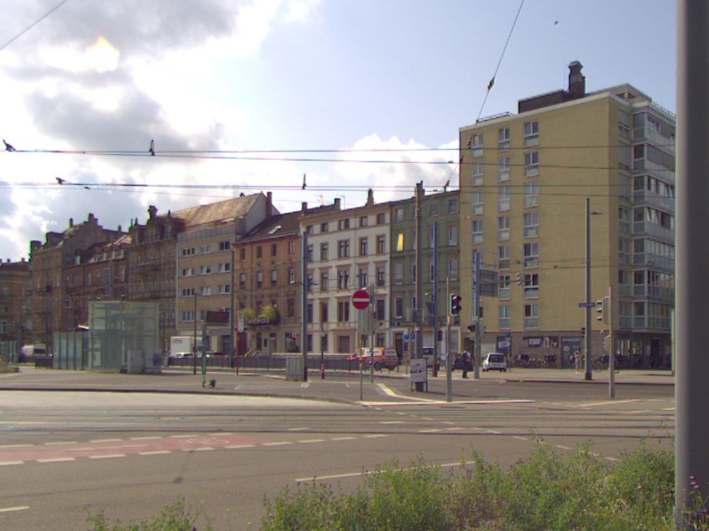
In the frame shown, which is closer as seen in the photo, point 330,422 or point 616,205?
point 330,422

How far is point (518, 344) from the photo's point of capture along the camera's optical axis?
227ft

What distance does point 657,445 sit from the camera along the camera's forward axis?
6468mm

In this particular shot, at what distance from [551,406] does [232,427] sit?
8.73m

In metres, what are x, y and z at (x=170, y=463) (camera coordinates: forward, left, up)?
(9.57, 2.37, -2.46)

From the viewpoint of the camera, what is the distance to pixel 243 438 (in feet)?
40.3

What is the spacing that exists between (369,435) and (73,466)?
4949 millimetres

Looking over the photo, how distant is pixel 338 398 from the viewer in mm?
20987

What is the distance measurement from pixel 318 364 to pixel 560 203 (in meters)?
32.7

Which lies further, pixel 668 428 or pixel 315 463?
pixel 315 463

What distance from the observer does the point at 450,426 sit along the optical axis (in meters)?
14.0

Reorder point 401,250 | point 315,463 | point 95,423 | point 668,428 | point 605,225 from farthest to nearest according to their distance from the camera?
1. point 401,250
2. point 605,225
3. point 95,423
4. point 315,463
5. point 668,428

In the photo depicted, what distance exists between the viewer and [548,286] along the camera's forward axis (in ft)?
222

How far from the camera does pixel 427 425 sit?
1420 centimetres

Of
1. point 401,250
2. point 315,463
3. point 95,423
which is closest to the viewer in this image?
point 315,463

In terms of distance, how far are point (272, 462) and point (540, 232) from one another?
61.9 meters

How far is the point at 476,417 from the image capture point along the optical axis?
15692mm

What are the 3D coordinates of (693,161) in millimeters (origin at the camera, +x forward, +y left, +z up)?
(5195, -2315, 676)

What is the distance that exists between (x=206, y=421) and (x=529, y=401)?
9465 millimetres

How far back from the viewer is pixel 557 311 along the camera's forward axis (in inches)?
2629

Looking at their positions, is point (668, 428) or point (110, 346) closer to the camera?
point (668, 428)

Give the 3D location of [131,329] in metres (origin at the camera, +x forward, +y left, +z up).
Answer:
(46.04, 13.58, -3.81)

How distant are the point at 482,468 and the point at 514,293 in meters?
62.1
